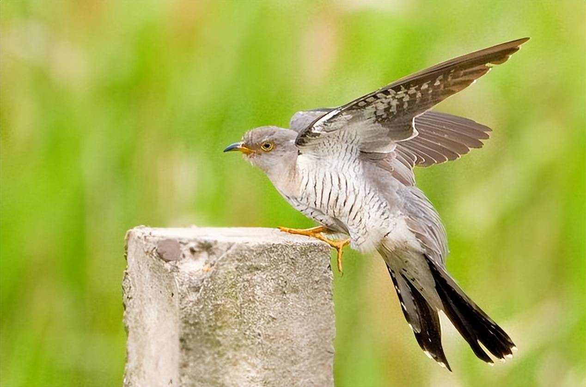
(1) How far away from the viewer does the bird @ <385, 192> sit in cm? Format: JSON
Solution: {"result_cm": 102.6}
